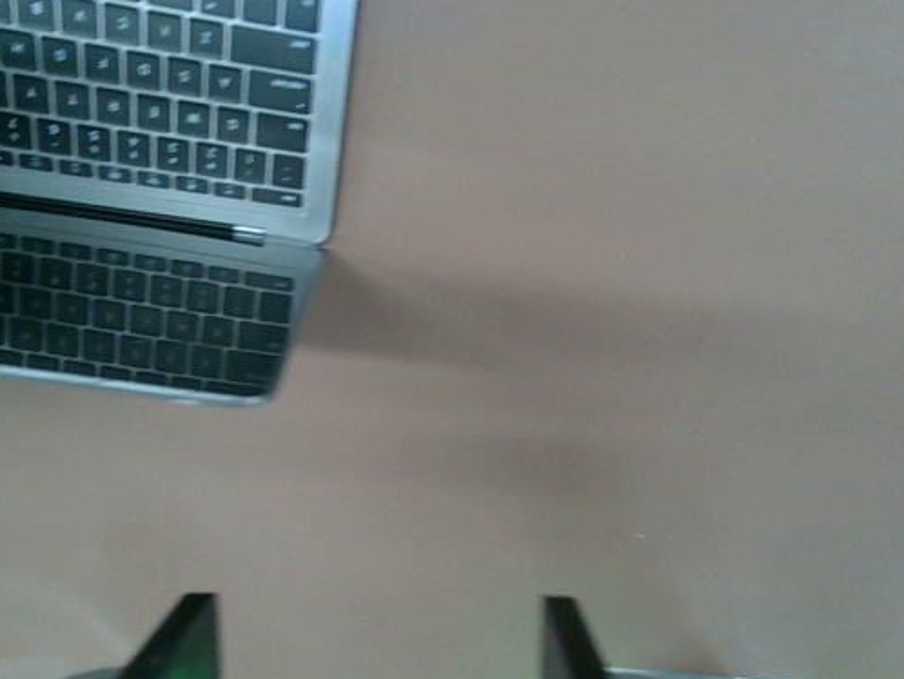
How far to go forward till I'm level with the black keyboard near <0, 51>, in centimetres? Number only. 18.3
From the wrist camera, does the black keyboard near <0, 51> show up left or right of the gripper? left
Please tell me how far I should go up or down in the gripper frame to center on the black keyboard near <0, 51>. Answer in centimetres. 18.7 up
